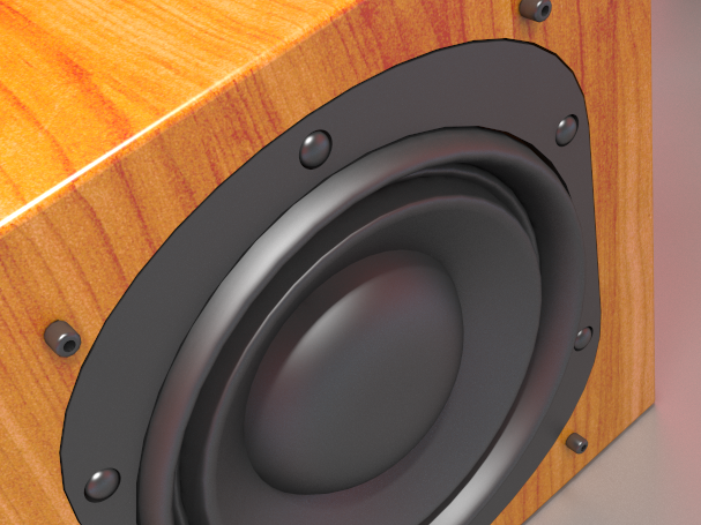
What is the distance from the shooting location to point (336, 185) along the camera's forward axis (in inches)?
14.4

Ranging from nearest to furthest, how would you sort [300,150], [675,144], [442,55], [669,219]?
[300,150], [442,55], [669,219], [675,144]

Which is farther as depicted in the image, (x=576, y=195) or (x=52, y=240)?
(x=576, y=195)

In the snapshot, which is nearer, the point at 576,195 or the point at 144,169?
the point at 144,169

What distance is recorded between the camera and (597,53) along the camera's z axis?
1.45ft

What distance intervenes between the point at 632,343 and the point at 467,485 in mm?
127

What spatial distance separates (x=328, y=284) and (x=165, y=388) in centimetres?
9

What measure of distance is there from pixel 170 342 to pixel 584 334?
0.26 m

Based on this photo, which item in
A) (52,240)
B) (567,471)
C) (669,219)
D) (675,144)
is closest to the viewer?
(52,240)

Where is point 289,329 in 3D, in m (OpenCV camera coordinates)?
(-0.02, 0.03, 0.41)

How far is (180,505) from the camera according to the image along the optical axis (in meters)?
0.40

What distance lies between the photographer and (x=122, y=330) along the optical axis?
0.33 metres

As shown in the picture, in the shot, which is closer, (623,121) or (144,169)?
(144,169)

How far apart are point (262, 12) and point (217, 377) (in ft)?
0.44

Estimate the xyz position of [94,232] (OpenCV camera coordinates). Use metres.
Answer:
(-0.08, -0.01, 0.31)

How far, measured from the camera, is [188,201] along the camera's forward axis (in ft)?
1.08

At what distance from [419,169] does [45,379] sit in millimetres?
156

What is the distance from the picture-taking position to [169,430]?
360 mm

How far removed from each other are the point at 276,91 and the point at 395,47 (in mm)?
51

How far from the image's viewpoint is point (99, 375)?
337mm

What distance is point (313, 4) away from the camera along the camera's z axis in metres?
0.34

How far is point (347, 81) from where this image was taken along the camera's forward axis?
1.16 ft

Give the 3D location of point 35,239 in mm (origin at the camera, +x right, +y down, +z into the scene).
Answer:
(-94, -7, 298)
